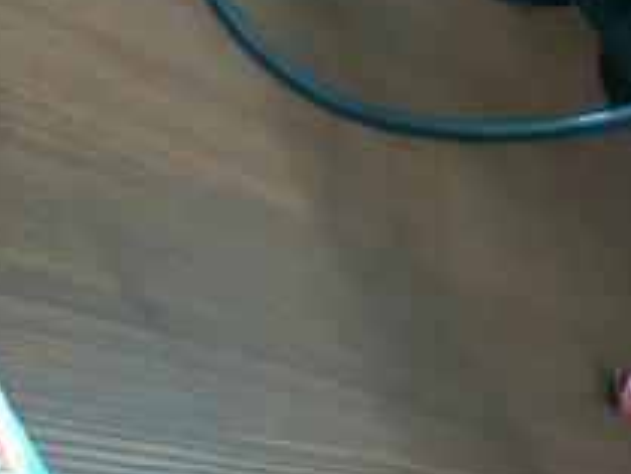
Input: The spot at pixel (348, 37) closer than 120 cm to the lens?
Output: yes
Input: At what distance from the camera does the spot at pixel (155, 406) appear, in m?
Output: 0.401 m
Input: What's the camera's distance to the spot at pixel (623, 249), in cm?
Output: 84.5 cm
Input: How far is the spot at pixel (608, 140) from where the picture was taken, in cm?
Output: 90.3 cm
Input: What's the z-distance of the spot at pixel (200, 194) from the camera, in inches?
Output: 18.3 in
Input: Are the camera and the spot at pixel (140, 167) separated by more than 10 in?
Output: yes
